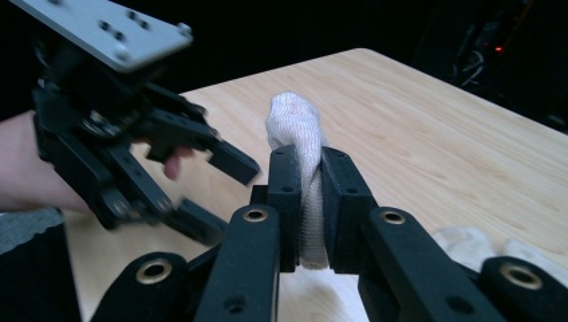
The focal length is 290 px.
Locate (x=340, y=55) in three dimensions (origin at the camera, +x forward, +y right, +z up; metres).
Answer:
(0.599, 0.118, 0.216)

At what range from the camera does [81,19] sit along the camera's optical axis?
128 millimetres

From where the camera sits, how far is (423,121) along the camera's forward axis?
1.392 feet

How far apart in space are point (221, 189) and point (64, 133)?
17.5 cm

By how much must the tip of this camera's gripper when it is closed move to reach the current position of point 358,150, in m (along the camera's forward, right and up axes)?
(0.253, 0.085, 0.019)

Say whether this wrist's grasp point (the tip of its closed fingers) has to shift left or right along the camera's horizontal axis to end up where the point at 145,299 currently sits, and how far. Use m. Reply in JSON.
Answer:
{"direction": "left", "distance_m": 0.033}

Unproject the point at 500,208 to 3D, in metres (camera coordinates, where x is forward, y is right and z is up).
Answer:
(0.304, 0.228, -0.050)

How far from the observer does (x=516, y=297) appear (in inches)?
1.98

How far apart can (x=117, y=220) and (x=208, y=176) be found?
17.3cm

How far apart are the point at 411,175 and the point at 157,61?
29.0 cm

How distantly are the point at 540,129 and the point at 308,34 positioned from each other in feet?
4.196

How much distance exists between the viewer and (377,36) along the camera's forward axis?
4.680 feet

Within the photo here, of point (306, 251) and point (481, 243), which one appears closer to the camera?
point (306, 251)

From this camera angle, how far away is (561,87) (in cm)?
134.1

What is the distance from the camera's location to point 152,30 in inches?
6.34

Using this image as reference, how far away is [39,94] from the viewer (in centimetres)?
15.0

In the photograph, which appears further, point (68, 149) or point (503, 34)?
point (503, 34)

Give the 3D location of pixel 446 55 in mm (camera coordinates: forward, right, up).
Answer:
(1471, 830, 534)

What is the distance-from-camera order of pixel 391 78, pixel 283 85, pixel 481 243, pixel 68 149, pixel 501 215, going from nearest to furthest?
1. pixel 68 149
2. pixel 481 243
3. pixel 501 215
4. pixel 283 85
5. pixel 391 78

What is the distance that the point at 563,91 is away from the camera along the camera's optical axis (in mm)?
1346

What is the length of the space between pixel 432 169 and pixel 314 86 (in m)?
0.234

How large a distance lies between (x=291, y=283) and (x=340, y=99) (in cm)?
31.0

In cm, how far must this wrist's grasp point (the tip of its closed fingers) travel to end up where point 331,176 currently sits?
2.4

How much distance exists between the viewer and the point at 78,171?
149 mm

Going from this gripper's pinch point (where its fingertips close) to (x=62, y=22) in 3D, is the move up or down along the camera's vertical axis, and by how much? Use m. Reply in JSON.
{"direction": "up", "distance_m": 0.069}

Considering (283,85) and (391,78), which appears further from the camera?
(391,78)

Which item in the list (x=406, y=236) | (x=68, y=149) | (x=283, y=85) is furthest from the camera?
(x=283, y=85)
